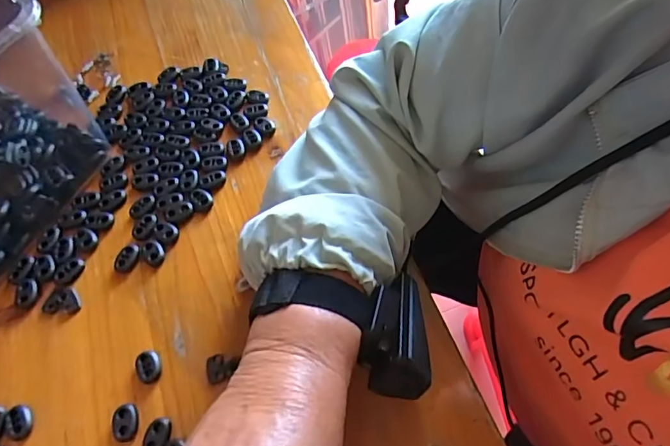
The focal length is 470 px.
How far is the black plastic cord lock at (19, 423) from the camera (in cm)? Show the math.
Opposite edges: (19, 404), (19, 441)
Real size ≈ 2.3 cm
Size in the image = 441 − 404 = 37 px
Depth = focal length × real size / size in the image = 470 × 2.3 / 37 = 29.2 cm
